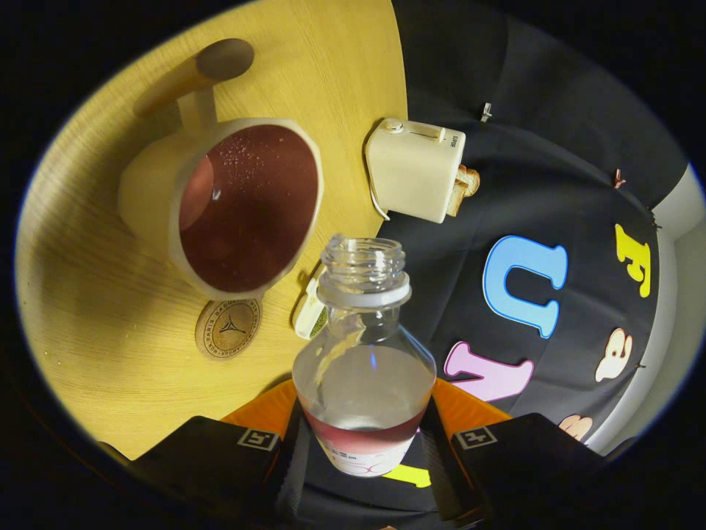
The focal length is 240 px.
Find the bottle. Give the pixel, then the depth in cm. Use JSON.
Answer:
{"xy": [364, 367], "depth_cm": 8.3}

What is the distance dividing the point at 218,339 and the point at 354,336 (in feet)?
0.585

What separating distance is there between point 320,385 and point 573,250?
2.881 feet

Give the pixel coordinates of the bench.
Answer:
[98, 323]

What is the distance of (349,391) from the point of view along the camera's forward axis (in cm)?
8.0

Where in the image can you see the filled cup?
(237, 206)

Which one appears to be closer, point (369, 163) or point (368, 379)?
point (368, 379)

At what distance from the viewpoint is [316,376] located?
86 mm

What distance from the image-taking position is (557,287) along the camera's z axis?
530 millimetres

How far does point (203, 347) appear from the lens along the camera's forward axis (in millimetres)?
182

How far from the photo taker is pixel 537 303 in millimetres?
533

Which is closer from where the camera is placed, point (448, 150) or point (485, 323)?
point (448, 150)

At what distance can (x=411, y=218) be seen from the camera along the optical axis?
2.221ft

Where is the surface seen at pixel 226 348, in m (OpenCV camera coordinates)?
(-0.132, 0.096, 0.209)

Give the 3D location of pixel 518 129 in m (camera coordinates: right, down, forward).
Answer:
(0.627, -0.626, 0.624)

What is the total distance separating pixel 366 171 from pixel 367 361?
17.19 inches

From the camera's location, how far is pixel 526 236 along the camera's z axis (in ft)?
1.947

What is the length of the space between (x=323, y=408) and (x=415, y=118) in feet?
3.353

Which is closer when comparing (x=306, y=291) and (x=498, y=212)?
(x=306, y=291)

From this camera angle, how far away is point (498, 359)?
514 mm
